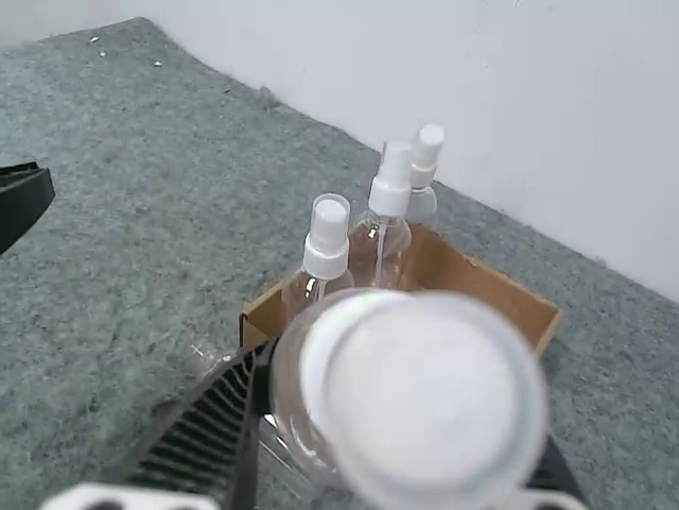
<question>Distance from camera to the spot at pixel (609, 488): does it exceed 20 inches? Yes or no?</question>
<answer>No.</answer>
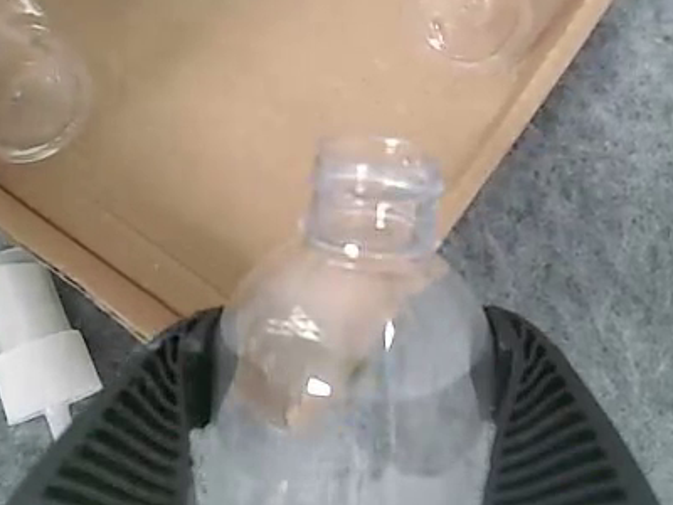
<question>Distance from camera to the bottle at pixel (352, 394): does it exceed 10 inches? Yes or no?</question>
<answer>No.</answer>
